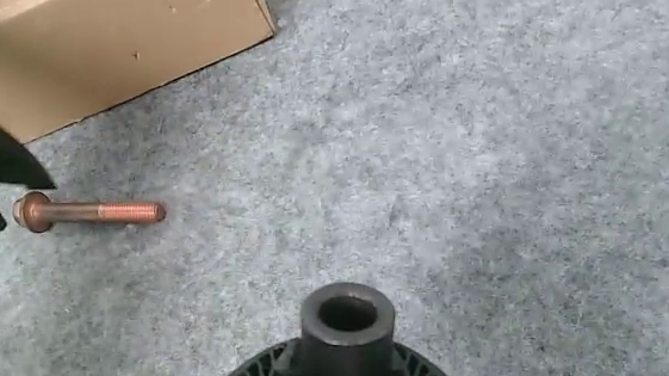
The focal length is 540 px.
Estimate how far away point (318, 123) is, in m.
0.259
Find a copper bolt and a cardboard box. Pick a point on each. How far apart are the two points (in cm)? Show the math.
Copper bolt: at (36, 213), depth ≈ 26.2 cm
Cardboard box: at (73, 48), depth ≈ 25.1 cm
Difference in the image plane ≈ 7.9 cm
Depth difference = 26.2 − 25.1 = 1.1 cm
Total distance = √(difference in the image plane² + depth difference²) = √(7.9² + 1.1²) = 8.0 cm
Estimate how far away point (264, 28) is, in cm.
27.5
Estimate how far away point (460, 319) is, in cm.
21.3
